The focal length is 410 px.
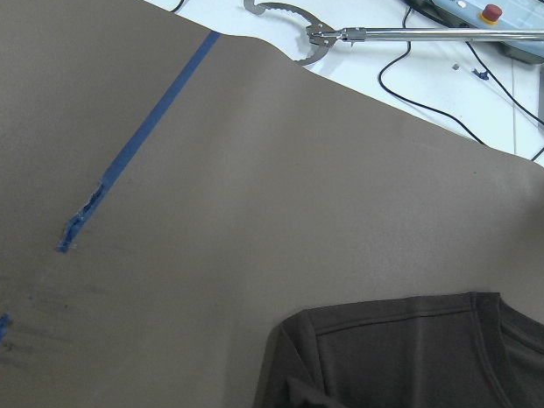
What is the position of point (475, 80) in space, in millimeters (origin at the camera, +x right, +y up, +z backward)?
(323, 195, -647)

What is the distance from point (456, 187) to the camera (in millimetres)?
365

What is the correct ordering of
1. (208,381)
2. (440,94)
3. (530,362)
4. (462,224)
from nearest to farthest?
(208,381) < (530,362) < (462,224) < (440,94)

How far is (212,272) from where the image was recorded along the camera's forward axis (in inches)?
10.70

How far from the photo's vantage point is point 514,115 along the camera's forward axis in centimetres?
62.4

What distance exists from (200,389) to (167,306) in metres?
0.053

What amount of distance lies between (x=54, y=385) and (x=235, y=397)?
0.098 m

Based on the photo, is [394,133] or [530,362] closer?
[530,362]

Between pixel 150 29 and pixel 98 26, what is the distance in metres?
0.045

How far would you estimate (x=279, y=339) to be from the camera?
25.9 centimetres

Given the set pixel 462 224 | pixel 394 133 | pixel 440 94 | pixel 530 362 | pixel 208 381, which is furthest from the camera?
pixel 440 94

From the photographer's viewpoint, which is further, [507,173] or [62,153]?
[507,173]

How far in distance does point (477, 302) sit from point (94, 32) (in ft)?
1.278

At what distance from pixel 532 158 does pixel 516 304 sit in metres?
0.353

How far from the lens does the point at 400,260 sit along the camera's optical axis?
0.311 meters

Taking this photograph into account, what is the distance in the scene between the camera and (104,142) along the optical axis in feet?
1.002

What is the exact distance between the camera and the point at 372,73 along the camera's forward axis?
0.597 meters

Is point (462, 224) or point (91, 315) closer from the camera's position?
point (91, 315)

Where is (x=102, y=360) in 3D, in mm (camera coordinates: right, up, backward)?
(-96, -89, -230)

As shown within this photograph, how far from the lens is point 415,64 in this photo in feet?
2.079

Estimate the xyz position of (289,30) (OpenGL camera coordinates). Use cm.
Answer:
(2.6, 25.5, -60.2)

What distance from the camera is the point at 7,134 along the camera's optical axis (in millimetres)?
290

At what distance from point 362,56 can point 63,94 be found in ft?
1.438
